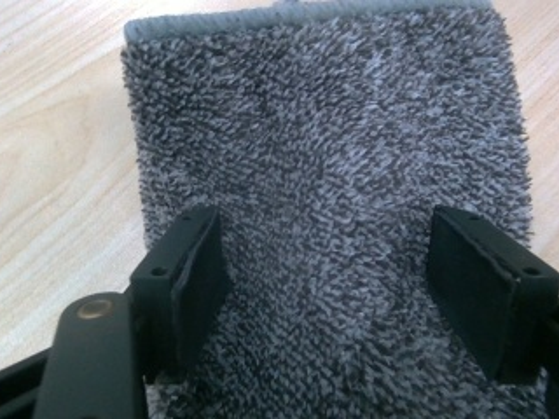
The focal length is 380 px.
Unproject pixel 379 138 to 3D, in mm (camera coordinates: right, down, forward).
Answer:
(25, -17, 93)

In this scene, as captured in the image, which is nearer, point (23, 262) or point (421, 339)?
point (421, 339)

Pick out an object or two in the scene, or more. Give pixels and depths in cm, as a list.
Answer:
- cloth [329, 157]: 9.3 cm

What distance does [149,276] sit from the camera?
65mm

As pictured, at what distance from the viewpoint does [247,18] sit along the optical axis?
0.304 feet

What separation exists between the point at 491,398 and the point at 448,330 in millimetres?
17

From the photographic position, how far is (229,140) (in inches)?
3.70

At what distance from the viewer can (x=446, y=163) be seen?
0.09 metres

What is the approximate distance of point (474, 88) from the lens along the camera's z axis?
0.308ft

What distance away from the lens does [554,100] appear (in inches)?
5.17

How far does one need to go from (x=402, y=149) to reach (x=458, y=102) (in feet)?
0.06

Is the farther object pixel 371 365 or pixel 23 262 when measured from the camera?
pixel 23 262

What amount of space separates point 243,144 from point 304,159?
16mm

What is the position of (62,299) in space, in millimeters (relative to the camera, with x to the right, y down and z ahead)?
(-67, 28, 118)

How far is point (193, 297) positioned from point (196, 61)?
0.183 feet

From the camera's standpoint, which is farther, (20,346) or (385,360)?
(20,346)

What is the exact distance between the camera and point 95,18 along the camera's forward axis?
0.15 metres

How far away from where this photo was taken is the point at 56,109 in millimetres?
137
